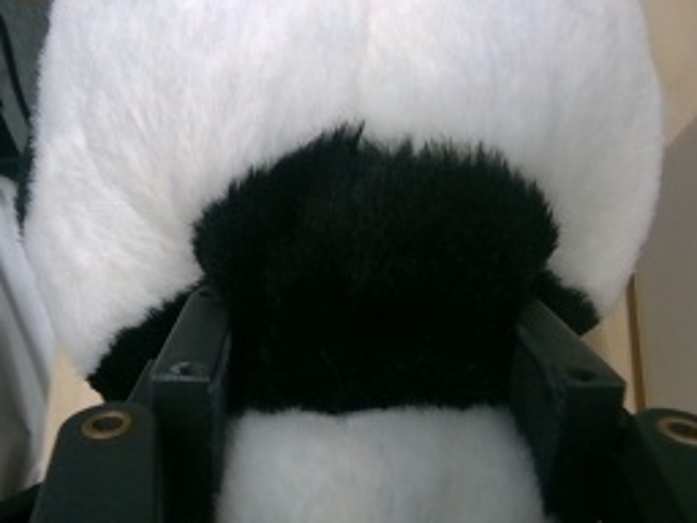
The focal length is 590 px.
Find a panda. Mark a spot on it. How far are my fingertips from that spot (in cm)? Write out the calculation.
Where the fingertips would meet: at (346, 314), depth ≈ 11.2 cm
Panda: at (349, 137), depth ≈ 8.2 cm
Forward = object depth - fingertip depth = 8.2 - 11.2 = -3.0 cm
Right of the fingertips ≈ -0.2 cm
Down from the fingertips ≈ -2.6 cm
Distance = √(forward² + right² + down²) = √((-3.0)² + (-0.2)² + (-2.6)²) = 4.0 cm
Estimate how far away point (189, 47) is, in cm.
8.3
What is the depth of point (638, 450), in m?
0.065
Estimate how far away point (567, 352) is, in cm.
7.6
